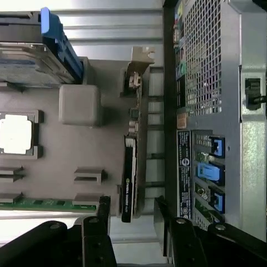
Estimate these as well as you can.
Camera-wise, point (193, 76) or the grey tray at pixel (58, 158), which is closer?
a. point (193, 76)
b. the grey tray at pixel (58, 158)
a
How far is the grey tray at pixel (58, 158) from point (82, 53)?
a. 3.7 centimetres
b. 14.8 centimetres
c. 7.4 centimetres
b
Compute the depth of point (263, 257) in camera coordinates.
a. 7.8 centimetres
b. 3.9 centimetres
a
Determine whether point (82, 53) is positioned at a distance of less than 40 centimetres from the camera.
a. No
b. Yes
b
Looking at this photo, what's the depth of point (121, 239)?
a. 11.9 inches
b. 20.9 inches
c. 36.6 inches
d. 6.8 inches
a
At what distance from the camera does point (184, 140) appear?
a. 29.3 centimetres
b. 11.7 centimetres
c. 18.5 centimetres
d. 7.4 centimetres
a
